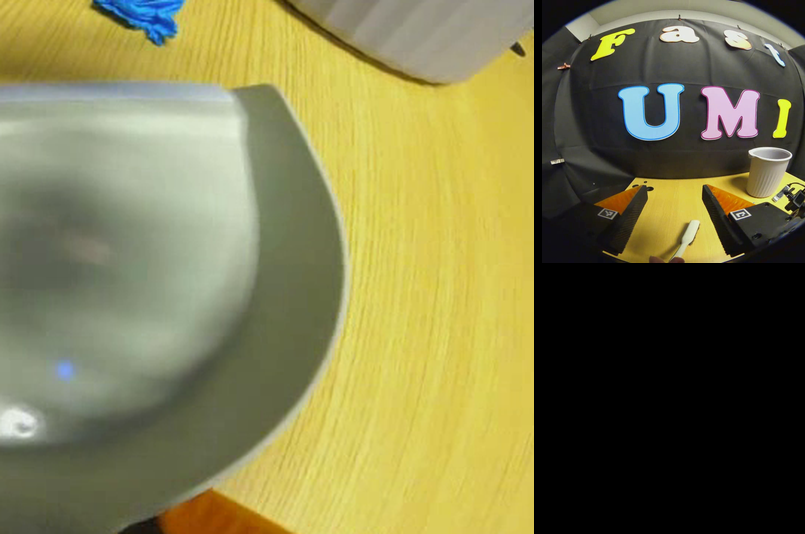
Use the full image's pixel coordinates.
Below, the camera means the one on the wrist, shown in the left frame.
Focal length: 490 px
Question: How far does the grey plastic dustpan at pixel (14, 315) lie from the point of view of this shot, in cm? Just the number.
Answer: 13.5

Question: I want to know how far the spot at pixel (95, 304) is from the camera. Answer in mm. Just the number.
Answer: 148

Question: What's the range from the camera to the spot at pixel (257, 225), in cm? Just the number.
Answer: 17.7

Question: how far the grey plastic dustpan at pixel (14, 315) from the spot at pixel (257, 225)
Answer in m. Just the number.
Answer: 0.094

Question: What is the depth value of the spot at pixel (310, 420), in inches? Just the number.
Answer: 7.2

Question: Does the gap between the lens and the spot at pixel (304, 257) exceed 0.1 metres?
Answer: yes

